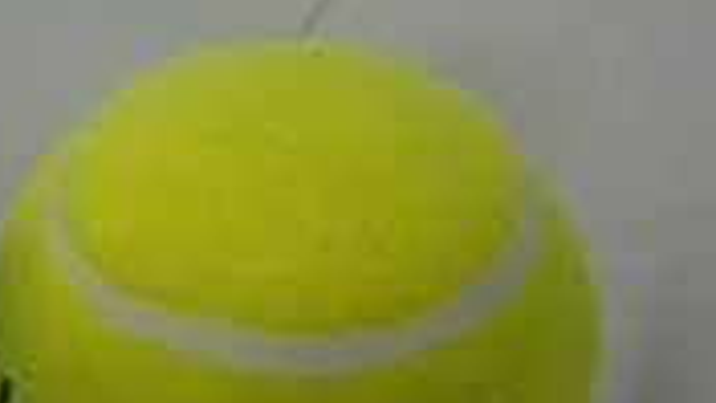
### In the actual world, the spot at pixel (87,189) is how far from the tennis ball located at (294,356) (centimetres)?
2.5

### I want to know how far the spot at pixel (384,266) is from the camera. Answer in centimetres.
7.2

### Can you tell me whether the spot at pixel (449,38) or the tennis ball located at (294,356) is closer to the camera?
tennis ball located at (294,356)

